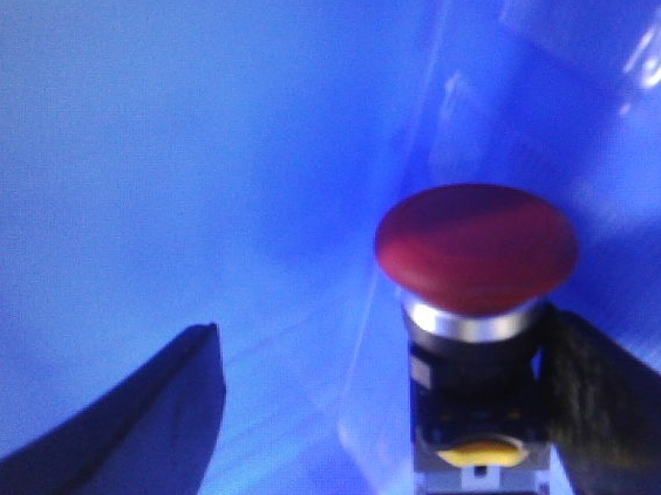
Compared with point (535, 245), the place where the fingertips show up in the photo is lower.
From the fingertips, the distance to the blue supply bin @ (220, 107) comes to 59 millimetres.
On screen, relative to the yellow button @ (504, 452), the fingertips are higher.
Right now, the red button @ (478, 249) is 31 millimetres from the gripper tips.
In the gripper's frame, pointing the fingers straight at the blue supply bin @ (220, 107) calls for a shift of 30 millimetres left and 50 millimetres up.
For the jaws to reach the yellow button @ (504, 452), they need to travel 22 millimetres right, 8 millimetres down and 15 millimetres back.
